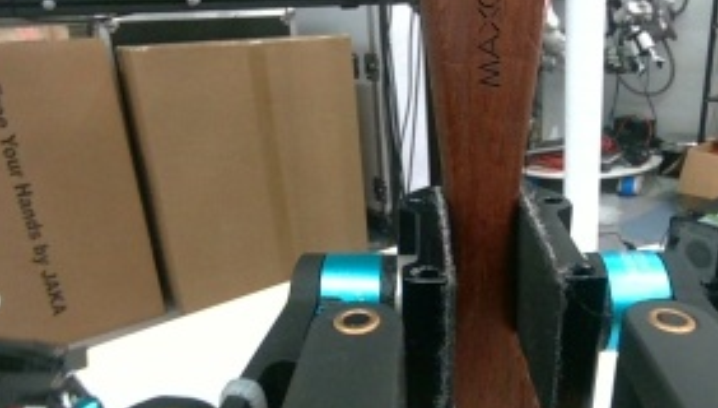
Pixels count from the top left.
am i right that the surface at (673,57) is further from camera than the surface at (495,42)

yes

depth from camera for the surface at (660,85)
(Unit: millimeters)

2889

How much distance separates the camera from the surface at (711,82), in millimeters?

2620

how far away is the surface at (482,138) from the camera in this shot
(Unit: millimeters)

83

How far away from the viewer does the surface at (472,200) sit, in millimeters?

87

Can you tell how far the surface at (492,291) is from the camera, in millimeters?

93

